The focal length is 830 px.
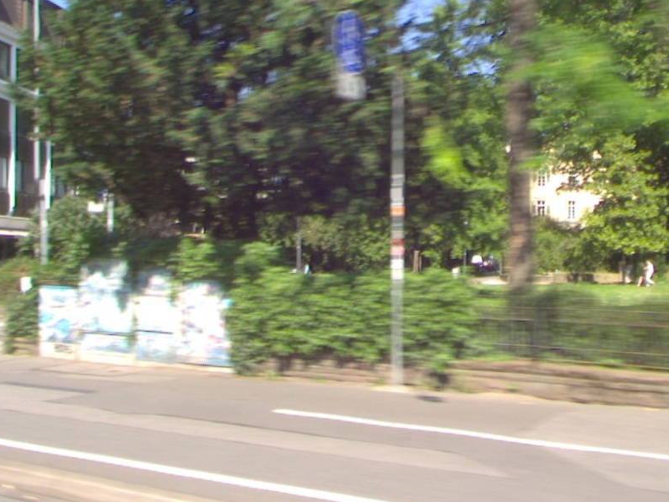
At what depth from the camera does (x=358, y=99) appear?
8235mm

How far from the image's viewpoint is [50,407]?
27.4ft

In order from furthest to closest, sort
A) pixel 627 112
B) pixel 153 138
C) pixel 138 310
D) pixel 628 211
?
pixel 628 211
pixel 138 310
pixel 153 138
pixel 627 112

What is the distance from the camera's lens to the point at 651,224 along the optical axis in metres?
57.2

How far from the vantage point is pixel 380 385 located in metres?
9.55

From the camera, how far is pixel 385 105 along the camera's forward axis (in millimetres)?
9742

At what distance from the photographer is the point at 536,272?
9.78 meters

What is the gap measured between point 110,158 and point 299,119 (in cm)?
282

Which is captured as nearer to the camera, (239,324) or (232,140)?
(232,140)

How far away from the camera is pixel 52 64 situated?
34.0ft

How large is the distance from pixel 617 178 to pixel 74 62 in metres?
55.0

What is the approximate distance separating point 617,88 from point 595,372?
273cm

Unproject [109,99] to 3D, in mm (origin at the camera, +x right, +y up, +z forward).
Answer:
(-2653, 1710, 9857)

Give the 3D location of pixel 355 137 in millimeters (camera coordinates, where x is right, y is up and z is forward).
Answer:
(249, 1288, 9819)

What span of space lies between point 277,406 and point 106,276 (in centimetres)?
492

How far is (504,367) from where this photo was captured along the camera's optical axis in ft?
29.0

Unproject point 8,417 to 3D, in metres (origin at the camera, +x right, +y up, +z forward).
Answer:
(-3.04, -1.49, 7.81)

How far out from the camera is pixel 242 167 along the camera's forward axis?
10182 millimetres

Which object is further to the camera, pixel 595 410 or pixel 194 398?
pixel 194 398

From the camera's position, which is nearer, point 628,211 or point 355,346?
point 355,346

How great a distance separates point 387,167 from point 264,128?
1.71 m

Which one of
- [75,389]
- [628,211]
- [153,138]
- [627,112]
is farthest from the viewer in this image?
[628,211]

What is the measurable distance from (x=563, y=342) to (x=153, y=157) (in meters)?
5.97
